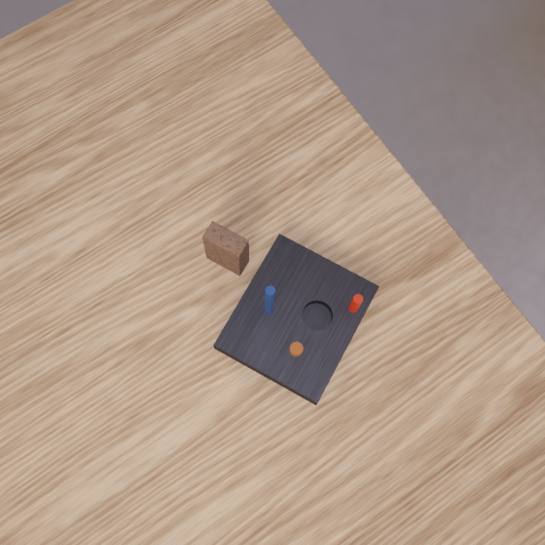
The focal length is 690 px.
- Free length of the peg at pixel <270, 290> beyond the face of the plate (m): 0.07
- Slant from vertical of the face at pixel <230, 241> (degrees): 90
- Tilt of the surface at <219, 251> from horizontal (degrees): 89
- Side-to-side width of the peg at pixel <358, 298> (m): 0.01
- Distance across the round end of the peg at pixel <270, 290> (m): 0.01
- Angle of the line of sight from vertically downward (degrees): 17
